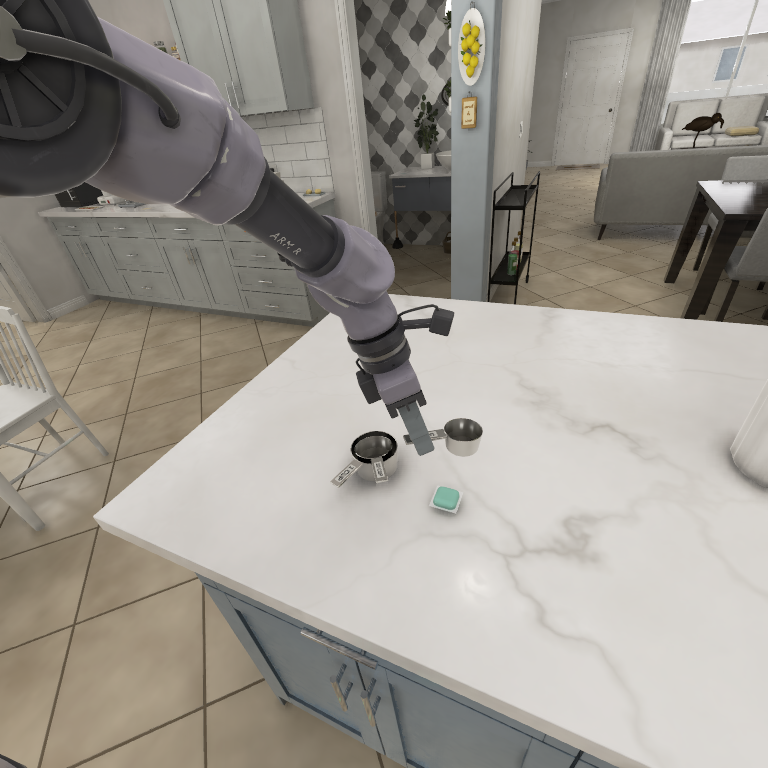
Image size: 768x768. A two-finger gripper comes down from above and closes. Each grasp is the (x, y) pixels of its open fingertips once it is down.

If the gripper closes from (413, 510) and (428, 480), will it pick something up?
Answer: No

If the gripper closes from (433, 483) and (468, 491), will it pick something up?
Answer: No

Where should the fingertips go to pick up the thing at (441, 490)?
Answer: [[426, 498], [465, 508]]

